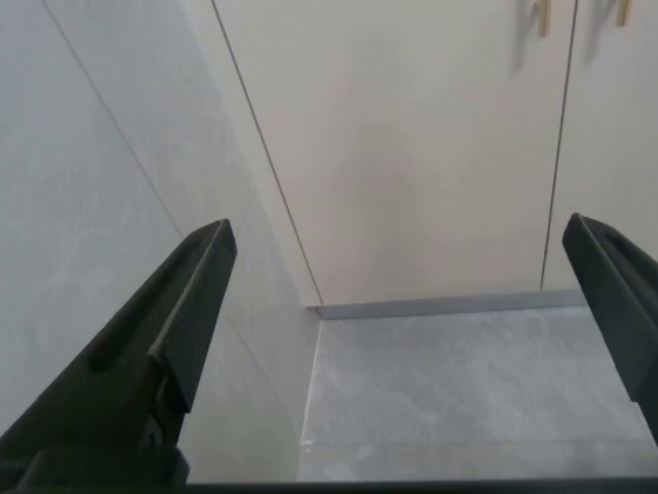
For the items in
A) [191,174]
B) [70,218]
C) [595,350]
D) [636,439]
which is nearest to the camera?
[70,218]

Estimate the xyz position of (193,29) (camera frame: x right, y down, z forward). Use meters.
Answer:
(-0.156, -0.252, 0.525)

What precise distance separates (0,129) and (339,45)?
14.17 inches

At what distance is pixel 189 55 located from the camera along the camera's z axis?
1.688 ft

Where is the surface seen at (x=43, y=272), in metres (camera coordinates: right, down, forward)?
(-0.194, 0.017, 0.314)

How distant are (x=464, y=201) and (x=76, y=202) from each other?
0.503 meters

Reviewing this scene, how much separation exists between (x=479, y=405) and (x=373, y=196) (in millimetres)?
414

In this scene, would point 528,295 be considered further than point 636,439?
Yes

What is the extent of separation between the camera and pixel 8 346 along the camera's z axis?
0.939 ft

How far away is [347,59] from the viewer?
1.756ft

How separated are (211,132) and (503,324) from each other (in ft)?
2.109

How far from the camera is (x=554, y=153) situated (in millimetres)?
586

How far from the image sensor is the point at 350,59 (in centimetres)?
53.5

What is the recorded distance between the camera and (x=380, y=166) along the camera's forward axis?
631 millimetres

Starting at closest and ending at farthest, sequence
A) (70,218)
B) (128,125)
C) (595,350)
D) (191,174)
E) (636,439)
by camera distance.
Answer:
(70,218) < (128,125) < (191,174) < (636,439) < (595,350)

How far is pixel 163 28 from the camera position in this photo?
0.466 metres

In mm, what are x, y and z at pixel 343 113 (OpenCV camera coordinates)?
(19, -176, 582)

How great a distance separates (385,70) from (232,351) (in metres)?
0.397

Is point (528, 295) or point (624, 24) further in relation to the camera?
point (528, 295)

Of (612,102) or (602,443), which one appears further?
(602,443)

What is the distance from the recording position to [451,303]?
88.0 cm

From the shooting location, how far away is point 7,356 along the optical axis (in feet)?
0.934

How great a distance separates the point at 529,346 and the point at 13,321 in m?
0.785
